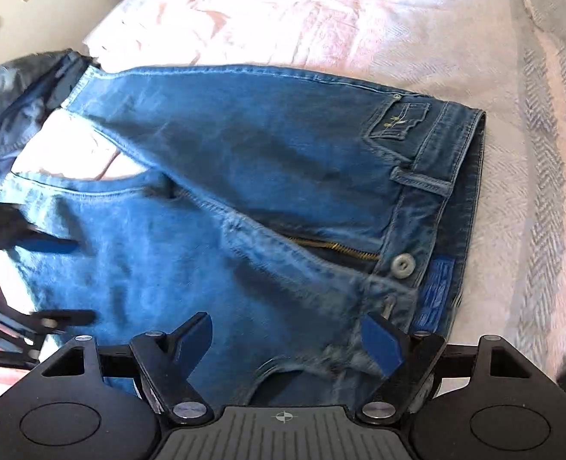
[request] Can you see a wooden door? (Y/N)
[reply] N
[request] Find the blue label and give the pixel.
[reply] (435, 291)
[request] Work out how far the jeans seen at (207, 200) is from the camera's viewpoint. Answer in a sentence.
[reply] It's about 34.3 cm away.
